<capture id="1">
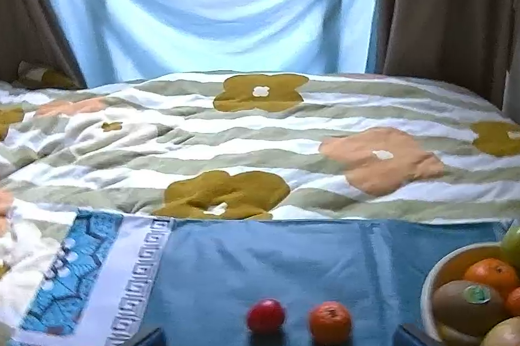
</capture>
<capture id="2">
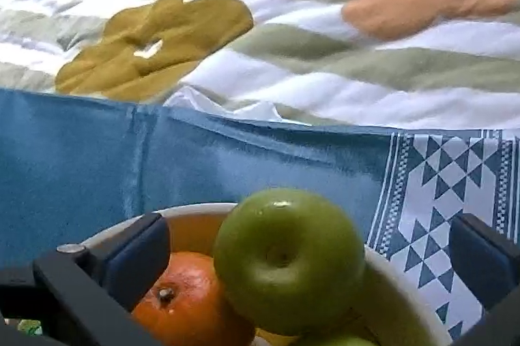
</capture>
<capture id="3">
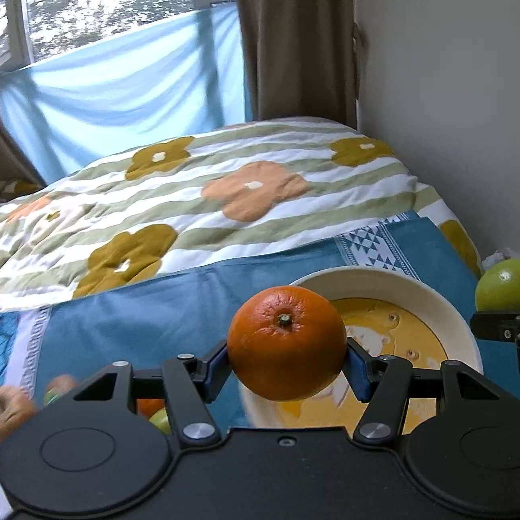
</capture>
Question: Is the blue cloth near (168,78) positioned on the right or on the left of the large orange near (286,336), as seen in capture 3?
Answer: left

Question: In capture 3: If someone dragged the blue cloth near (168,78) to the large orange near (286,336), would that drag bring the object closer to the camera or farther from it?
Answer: closer

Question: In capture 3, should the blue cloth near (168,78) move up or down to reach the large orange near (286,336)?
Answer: down

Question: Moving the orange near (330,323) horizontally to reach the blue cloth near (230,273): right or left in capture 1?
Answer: left

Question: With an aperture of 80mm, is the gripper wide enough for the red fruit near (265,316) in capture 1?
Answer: Yes.

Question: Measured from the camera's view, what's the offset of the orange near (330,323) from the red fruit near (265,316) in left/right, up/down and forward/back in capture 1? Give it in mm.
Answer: right: 54, down: 4, back: 13

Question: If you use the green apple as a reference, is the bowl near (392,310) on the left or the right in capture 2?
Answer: right

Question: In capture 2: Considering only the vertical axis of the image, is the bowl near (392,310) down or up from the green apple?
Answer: down

